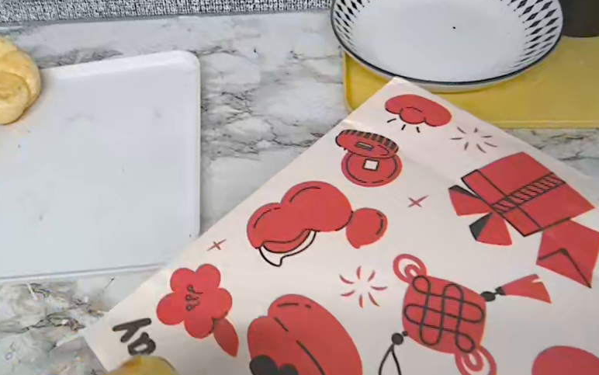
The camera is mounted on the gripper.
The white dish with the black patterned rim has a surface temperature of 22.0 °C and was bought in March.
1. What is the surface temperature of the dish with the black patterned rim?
22.0 °C
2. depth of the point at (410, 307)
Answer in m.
0.283 m.
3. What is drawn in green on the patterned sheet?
Nothing; the drawings are red and black.
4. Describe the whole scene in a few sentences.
A pale sheet printed with red and black festive drawings lies across a marbled grey and white surface. To its left is a white tray with a piece of golden-brown food that looks like bread at the edge of the view. Behind the sheet, a white dish with a black patterned rim sits over a yellow board or tray.
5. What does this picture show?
It shows a marbled surface with a red-patterned sheet, a white tray, a bread-like item and a white dish with a black patterned rim over something yellow.
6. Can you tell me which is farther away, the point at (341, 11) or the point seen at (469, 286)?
The point at (341, 11).
